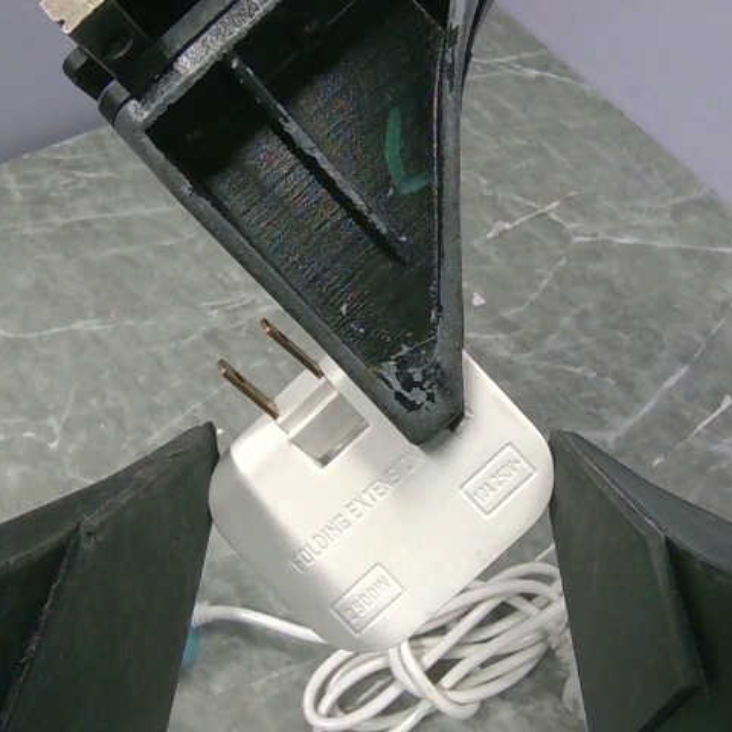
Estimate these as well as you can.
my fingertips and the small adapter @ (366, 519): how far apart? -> Approx. 18 millimetres.
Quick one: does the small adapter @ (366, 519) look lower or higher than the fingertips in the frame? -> Lower.
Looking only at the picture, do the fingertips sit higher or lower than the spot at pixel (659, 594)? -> Higher.
